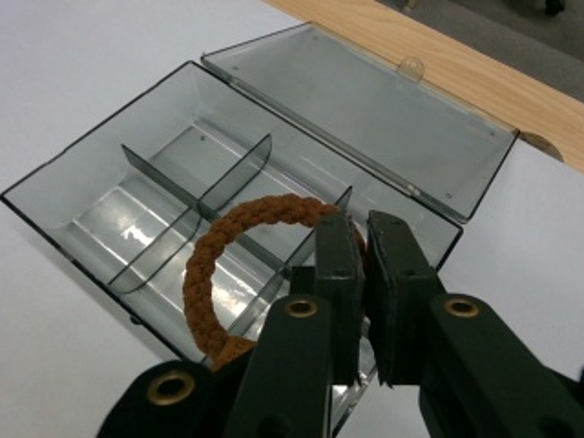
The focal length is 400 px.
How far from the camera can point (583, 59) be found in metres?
1.232

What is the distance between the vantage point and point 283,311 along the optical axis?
68 mm

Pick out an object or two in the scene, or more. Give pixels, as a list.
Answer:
- clear divided organizer box (103,196)
- brown braided ring (212,239)

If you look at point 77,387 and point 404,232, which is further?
point 77,387

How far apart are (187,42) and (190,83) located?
8.8cm

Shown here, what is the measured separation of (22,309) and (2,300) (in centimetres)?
1.2

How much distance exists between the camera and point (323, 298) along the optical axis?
73 mm

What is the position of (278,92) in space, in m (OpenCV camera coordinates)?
(-0.007, -0.075, 0.235)

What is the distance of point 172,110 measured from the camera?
0.246 meters

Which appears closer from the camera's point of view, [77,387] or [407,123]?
[77,387]

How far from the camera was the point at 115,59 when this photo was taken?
0.989 ft

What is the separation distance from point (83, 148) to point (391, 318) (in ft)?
0.636

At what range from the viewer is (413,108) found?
10.45 inches

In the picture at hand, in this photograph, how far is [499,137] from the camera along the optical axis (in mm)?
257

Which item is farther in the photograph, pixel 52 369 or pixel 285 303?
pixel 52 369

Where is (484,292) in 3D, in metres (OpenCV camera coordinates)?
(0.108, 0.042, 0.214)

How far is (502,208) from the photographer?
240mm

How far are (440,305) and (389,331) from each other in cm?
1.1
